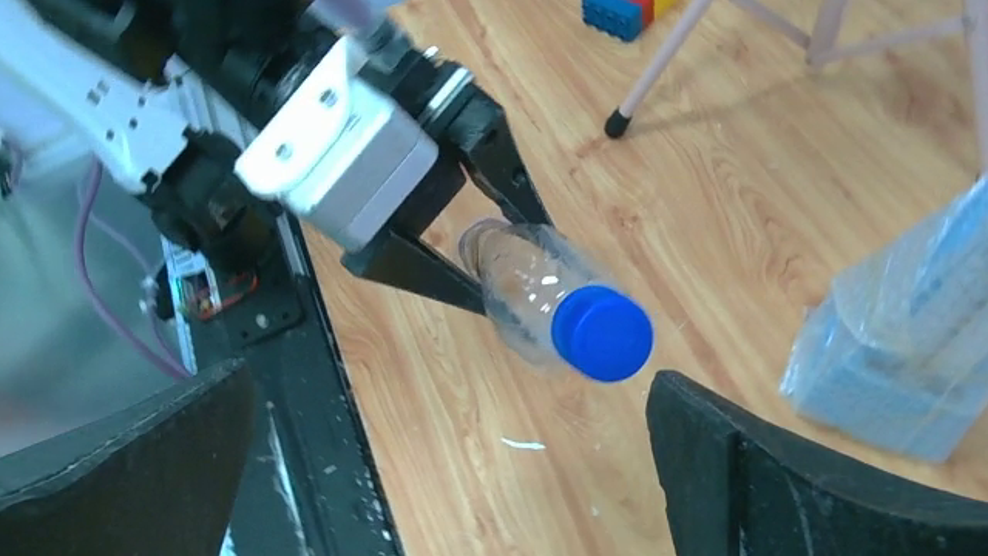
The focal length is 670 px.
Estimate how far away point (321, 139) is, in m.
0.181
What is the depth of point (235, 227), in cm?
57.9
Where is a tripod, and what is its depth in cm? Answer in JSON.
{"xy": [970, 23], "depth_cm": 44.0}
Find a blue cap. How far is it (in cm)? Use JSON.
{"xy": [602, 332], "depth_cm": 21.5}
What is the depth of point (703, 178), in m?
0.581
